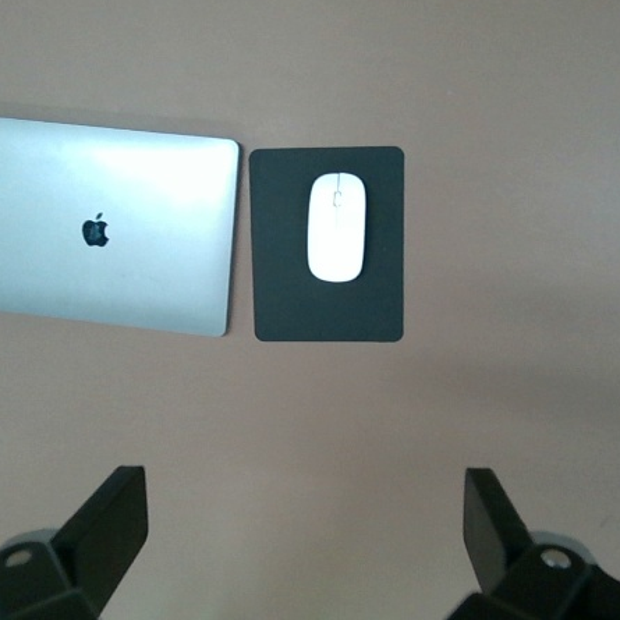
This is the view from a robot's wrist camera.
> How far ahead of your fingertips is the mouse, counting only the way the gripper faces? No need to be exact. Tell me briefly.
Approx. 40 centimetres.
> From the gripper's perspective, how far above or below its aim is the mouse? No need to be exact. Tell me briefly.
Should be 10 centimetres up.
